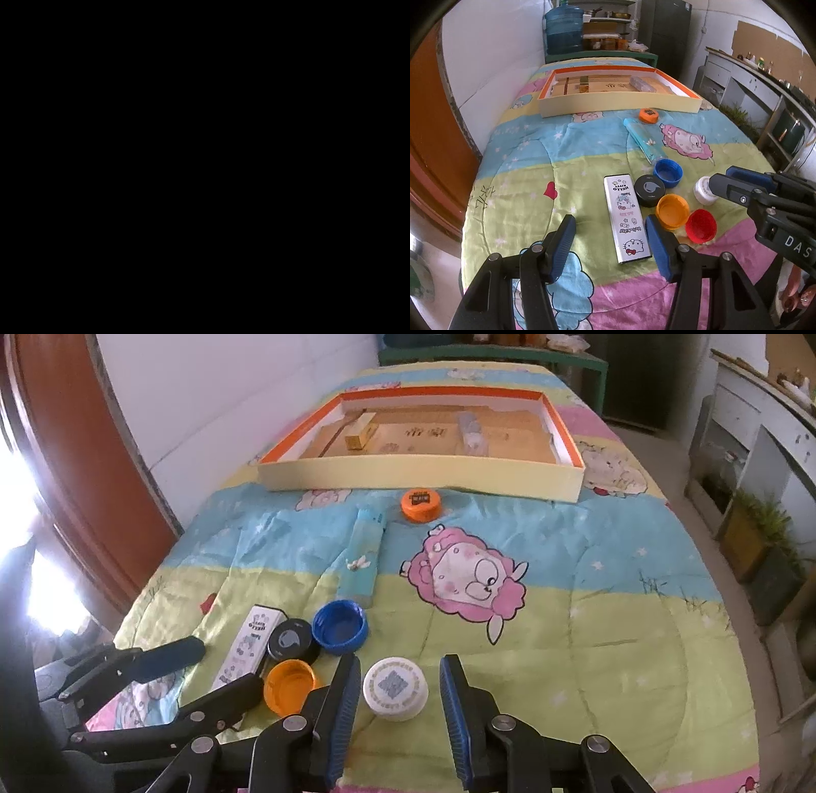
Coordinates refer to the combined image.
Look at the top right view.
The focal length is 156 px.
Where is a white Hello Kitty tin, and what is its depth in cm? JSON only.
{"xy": [626, 216], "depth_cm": 12.1}
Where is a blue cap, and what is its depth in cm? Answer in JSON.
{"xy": [668, 174], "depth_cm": 15.8}
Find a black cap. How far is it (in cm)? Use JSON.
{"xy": [649, 189], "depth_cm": 13.5}
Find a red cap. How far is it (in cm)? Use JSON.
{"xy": [701, 226], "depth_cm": 11.9}
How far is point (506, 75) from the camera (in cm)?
24.4
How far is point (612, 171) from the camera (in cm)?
15.9
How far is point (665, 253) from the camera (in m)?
0.075
